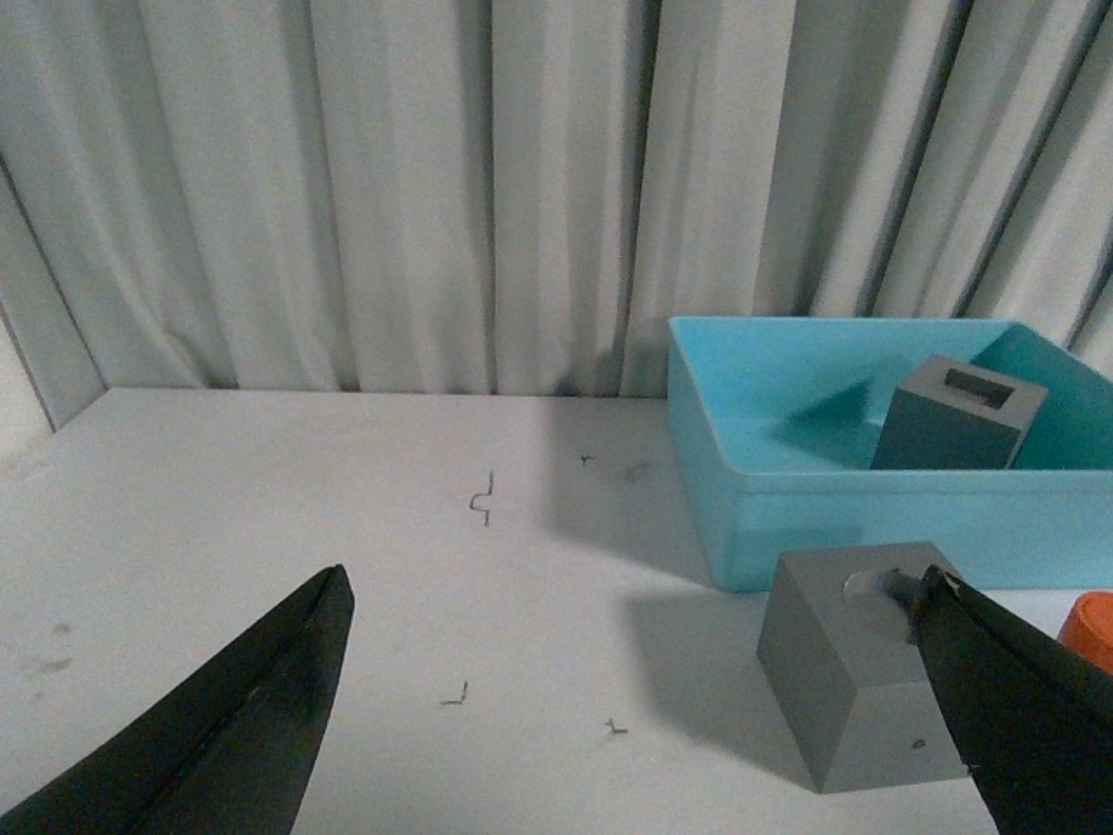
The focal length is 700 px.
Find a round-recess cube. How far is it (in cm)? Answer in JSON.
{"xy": [865, 684], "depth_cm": 29.9}
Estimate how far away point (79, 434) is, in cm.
60.6
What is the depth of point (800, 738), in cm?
35.8
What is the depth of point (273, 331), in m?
0.63
